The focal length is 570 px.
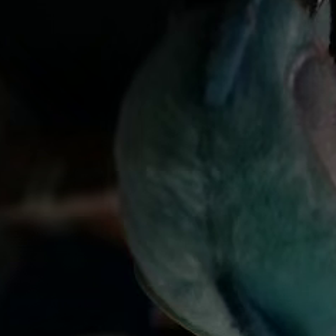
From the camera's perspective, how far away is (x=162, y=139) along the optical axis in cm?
7.1

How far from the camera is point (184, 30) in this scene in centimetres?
7.0

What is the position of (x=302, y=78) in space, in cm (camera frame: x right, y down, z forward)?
(1.7, -1.1, 7.0)

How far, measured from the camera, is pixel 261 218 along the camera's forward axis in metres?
0.070

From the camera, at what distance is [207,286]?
0.075 m

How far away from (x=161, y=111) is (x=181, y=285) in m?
0.024

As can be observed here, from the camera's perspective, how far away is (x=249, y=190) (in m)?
0.068

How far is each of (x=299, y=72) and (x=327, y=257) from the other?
0.081 feet

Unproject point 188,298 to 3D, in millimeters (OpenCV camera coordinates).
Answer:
(3, 17, 78)

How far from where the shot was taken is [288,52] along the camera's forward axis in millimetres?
68

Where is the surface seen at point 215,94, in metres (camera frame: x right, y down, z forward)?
(0.006, -0.009, 0.065)

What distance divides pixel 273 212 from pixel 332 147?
0.013 metres

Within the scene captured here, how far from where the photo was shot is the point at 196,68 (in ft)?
0.222

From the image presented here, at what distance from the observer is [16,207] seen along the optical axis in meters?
0.937

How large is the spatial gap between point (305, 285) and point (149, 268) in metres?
0.021

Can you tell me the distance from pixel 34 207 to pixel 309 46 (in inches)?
35.52

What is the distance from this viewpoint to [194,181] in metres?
0.069
